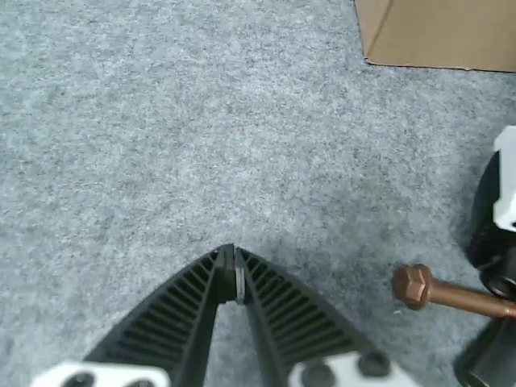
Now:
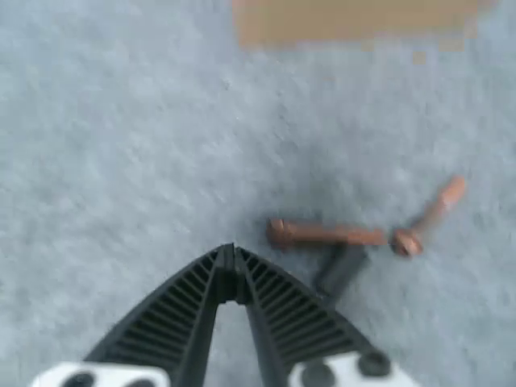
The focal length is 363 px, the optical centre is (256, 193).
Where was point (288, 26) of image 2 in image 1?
[432, 44]
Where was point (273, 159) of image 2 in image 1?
[400, 192]
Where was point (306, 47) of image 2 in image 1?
[443, 75]
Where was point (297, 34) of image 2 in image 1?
[440, 56]
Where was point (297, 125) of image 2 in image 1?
[432, 157]
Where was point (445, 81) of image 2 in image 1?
out of view
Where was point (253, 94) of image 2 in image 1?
[378, 116]
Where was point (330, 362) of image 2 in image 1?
on the gripper
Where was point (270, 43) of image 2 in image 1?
[403, 64]
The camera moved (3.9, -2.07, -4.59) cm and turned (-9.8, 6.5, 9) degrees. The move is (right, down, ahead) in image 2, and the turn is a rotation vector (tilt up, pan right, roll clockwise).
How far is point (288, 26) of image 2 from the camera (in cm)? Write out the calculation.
In image 1: (432, 44)
Lens distortion: small
With the camera's turn undone = (432, 44) rotated by (9.8, -6.5, -9) degrees = (367, -50)
Parallax in x = 367 - 288 = 79 px
Pixels from centre = 367 - 256 = 111 px
Depth = (focal length · move right - pixels from centre · move ahead) / parallax = (363 · 3.9 - 111 · (-4.59)) / 79 = (1415.7 - (-509.49)) / 79 = 1925.19 / 79 = 24.4 cm
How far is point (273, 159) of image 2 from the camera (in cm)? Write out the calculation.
In image 1: (400, 192)
Lens distortion: small
With the camera's turn undone = (400, 192) rotated by (9.8, -6.5, -9) degrees = (350, 112)
Parallax in x = 350 - 273 = 77 px
Pixels from centre = 350 - 256 = 94 px
Depth = (focal length · move right - pixels from centre · move ahead) / parallax = (363 · 3.9 - 94 · (-4.59)) / 77 = (1415.7 - (-431.46)) / 77 = 1847.16 / 77 = 24.0 cm
